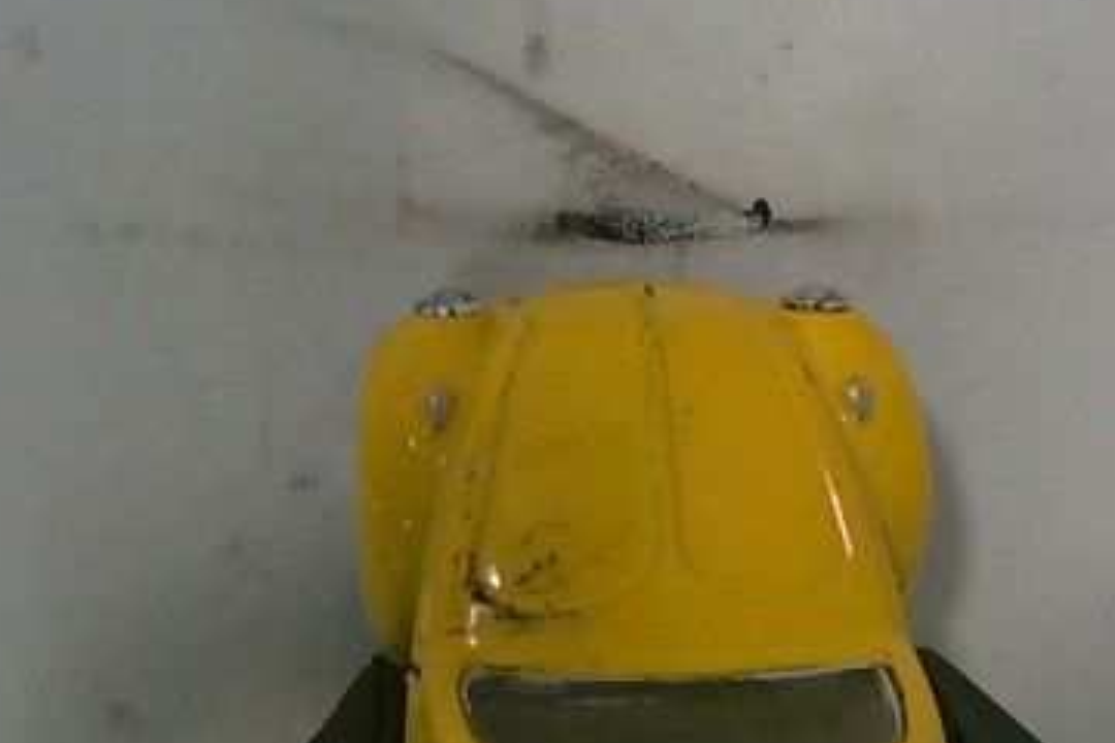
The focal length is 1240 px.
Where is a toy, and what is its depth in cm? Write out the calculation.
Location: (658, 710)
Edge pixels: (406, 733), (931, 700)
Size in pixels = √((931 - 406)² + (733 - 700)²) = 526 px
Actual size ≈ 3.6 cm
Depth = focal length · actual size / size in pixels = 1240 · 3.6 / 526 = 8.5 cm
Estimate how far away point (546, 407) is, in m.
0.09
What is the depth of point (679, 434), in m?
0.09
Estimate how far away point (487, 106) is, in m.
0.13
